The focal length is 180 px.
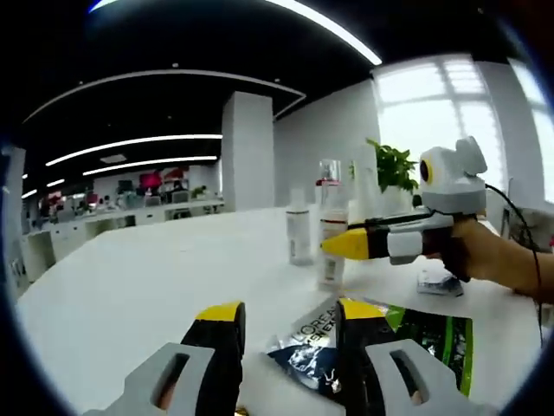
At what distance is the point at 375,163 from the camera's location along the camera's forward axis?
0.26 metres

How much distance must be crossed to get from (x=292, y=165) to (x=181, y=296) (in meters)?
3.28

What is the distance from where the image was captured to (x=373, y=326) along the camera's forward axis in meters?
0.07

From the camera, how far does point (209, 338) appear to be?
0.06m

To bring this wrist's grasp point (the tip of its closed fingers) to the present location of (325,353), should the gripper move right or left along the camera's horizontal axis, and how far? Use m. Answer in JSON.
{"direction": "right", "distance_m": 0.031}

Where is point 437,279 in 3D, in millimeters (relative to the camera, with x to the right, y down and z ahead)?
(201, 82, 170)

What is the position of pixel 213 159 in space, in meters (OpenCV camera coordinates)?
(-1.942, -1.544, 4.502)

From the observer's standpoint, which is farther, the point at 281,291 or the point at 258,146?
the point at 258,146

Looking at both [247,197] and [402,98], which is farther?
[247,197]

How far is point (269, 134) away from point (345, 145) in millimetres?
1242

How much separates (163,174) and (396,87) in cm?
525.7

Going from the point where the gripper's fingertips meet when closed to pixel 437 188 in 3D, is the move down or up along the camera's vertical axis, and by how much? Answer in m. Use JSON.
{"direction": "up", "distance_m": 0.078}

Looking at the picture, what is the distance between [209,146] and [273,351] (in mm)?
5148

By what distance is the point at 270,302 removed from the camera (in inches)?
7.11

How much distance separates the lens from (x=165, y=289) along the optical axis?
0.19m

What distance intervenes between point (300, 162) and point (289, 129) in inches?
29.15

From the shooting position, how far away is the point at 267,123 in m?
2.75

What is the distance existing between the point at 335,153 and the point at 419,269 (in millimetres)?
2615

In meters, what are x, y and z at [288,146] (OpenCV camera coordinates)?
(0.057, -1.325, 3.285)

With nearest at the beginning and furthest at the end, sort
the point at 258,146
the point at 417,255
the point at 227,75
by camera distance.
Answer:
the point at 417,255 → the point at 227,75 → the point at 258,146

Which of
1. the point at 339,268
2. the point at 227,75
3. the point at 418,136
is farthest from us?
the point at 227,75

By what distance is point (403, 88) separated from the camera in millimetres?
1548

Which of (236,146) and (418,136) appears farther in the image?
(236,146)

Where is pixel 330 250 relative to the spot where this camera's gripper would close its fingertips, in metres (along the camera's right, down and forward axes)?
(0.047, -0.018, 0.052)

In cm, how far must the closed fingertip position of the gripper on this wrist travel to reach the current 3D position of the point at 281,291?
8.7

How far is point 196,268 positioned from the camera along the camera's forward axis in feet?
0.89

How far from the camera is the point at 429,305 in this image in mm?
130
